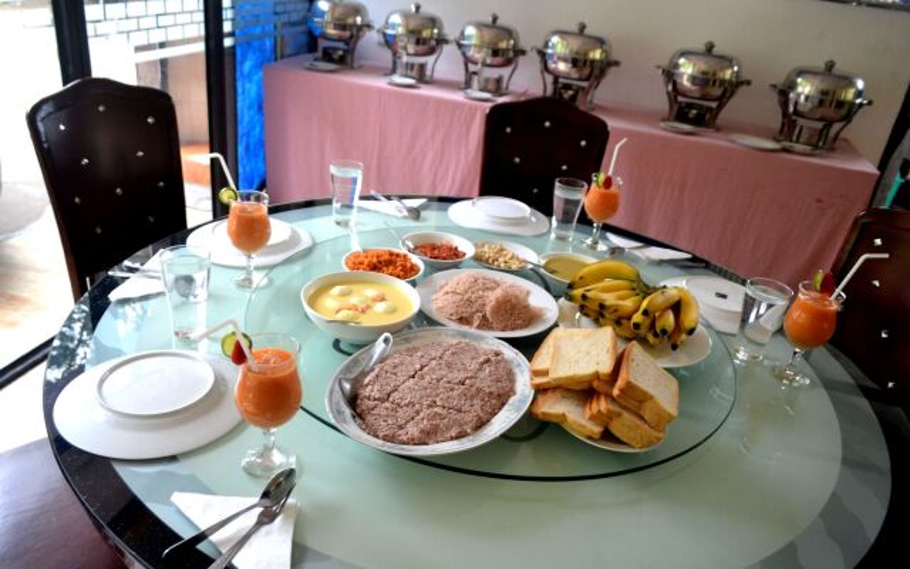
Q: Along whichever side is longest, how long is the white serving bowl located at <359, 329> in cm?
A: around 18.7cm
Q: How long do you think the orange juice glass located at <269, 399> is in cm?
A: around 18.1cm
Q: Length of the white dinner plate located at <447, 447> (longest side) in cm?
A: around 28.7cm
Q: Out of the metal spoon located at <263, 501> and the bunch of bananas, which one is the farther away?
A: the bunch of bananas
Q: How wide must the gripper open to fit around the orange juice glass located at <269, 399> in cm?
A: around 8.3cm
